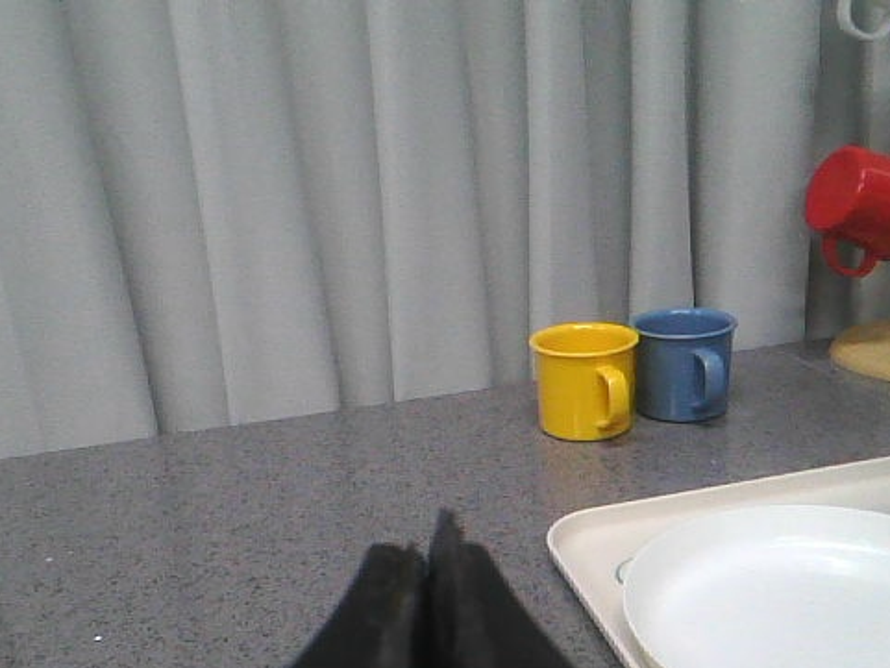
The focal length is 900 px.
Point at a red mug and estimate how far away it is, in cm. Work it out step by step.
Pixel: (876, 202)
Endpoints: (854, 277), (885, 155)
Size in pixels = sqrt((885 - 854)^2 + (277 - 155)^2) = 126 px
Real size ≈ 9.7 cm
Depth = focal length * real size / size in pixels = 900 * 9.7 / 126 = 69.3 cm
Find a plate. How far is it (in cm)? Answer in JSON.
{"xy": [846, 639], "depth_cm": 41.2}
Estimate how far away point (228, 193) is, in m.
0.681
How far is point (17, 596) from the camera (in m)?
0.516
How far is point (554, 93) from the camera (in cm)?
70.8
